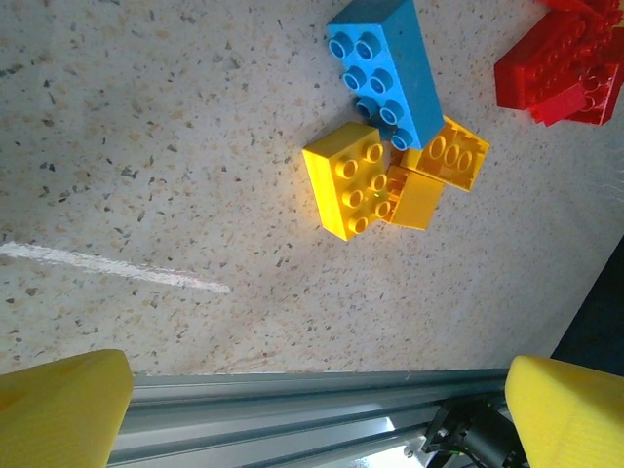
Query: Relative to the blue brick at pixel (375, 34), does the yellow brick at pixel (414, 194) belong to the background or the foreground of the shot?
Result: the background
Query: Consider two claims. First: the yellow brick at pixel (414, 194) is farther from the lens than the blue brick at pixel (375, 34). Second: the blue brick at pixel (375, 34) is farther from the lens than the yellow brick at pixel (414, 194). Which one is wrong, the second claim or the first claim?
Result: the second claim
